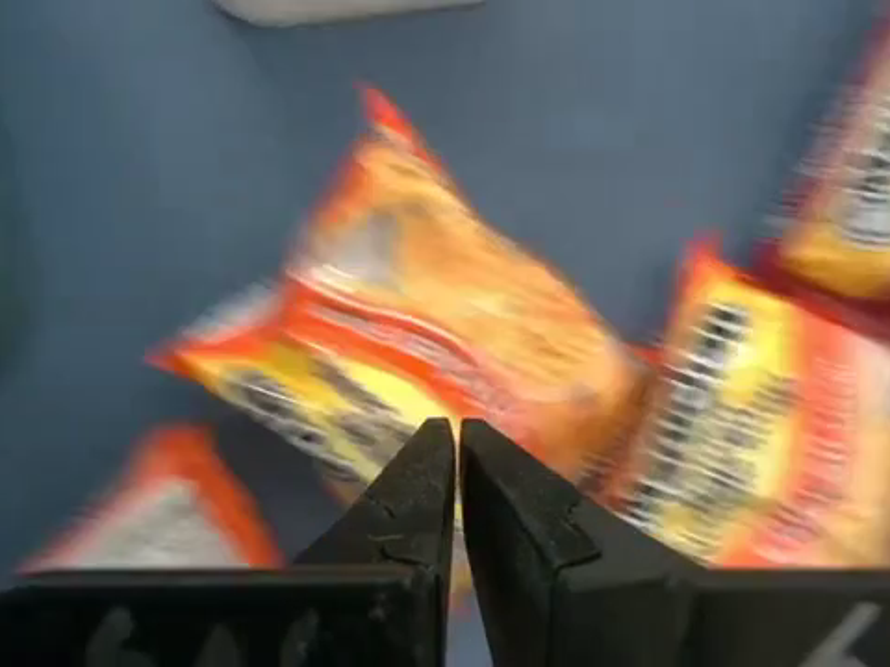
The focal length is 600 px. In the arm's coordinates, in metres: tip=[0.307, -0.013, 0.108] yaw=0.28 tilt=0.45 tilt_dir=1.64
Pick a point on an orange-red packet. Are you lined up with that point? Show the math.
Orange-red packet: pixel (397, 352)
Going straight down, the gripper lands at: (399, 419)
Offset right in the picture ≈ -0.005 m
Offset up in the picture ≈ 0.021 m
Picture right, in the arm's axes = (cos(yaw), sin(yaw)) = (cos(0.28), sin(0.28)) = (0.961, 0.276)
Picture up, in the arm's axes = (-sin(yaw), cos(yaw)) = (-0.276, 0.961)
Move = offset right · picture right + offset up · picture up = -0.005 · (0.961, 0.276) + 0.021 · (-0.276, 0.961) = (-0.011, 0.019) m
New position = tip + move = (0.307, -0.013) + (-0.011, 0.019) = (0.296, 0.006) m
Distance to move = √((-0.011)² + 0.019²) = 0.022 m
Lined up (within 0.02 m)? 0.022 ≥ 0.02, so no
